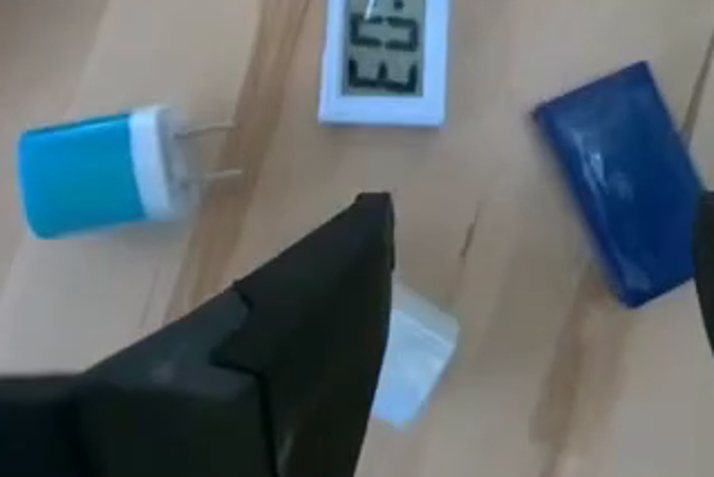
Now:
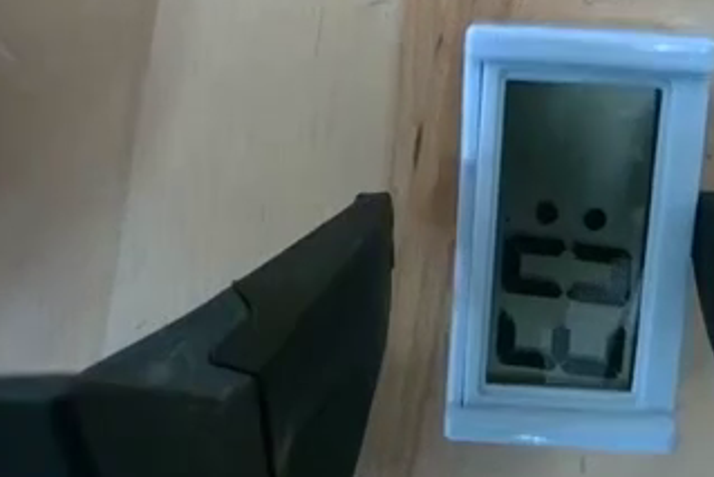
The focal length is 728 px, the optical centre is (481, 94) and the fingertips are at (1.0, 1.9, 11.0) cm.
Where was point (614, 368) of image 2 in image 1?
[412, 87]
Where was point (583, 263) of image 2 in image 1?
[393, 28]
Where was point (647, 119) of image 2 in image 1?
out of view
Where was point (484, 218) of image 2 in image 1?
[339, 4]
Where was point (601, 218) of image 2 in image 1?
[401, 3]
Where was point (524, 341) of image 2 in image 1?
[363, 73]
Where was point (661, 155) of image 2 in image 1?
out of view
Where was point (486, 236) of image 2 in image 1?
[340, 14]
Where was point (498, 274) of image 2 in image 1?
[347, 34]
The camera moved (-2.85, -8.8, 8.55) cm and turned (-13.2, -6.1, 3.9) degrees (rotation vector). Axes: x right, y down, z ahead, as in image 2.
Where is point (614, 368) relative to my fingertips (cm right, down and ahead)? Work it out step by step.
In image 1: (412, 87)
Lens distortion: small
Without the rotation = (412, 87) rotated by (13.2, 6.1, -3.9) degrees = (483, -82)
Shift in y = -82 − 368 = -450 px
Pixels from centre = -82 − 94 = -176 px
Depth = (focal length × move down − pixels from centre × move ahead) / shift = (728 × (-8.8) − (-176) × 8.55) / (-450) = (-6406.4 − (-1504.8)) / (-450) = -4901.6 / (-450) = 10.9 cm
Right of the camera = (x − centre x) × depth / focal length = (614 − 481) × 10.9 / 728 = 2.0 cm
Down from the camera = (y − centre y) × depth / focal length = (368 − 94) × 10.9 / 728 = 4.1 cm
From the fingertips = (right, down, depth) − fingertips = (2.0, 4.1, 10.9) − (1.0, 1.9, 11.0) = (1.0, 2.2, -0.1) cm
If I closed now, would that point be between the fingertips? no
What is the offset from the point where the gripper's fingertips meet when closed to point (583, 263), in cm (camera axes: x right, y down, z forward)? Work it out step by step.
In image 1: (393, 28)
Lens distortion: small
Without the rotation = (393, 28) rotated by (13.2, 6.1, -3.9) degrees = (459, -143)
Shift in y = -143 − 263 = -406 px
Pixels from centre = -143 − 94 = -237 px
Depth = (focal length × move down − pixels from centre × move ahead) / shift = (728 × (-8.8) − (-237) × 8.55) / (-406) = (-6406.4 − (-2026.35)) / (-406) = -4380.05 / (-406) = 10.8 cm
Right of the camera = (x − centre x) × depth / focal length = (583 − 481) × 10.8 / 728 = 1.5 cm
Down from the camera = (y − centre y) × depth / focal length = (263 − 94) × 10.8 / 728 = 2.5 cm
From the fingertips = (right, down, depth) − fingertips = (1.5, 2.5, 10.8) − (1.0, 1.9, 11.0) = (0.5, 0.6, -0.2) cm
If I closed now, would that point be between the fingertips? yes
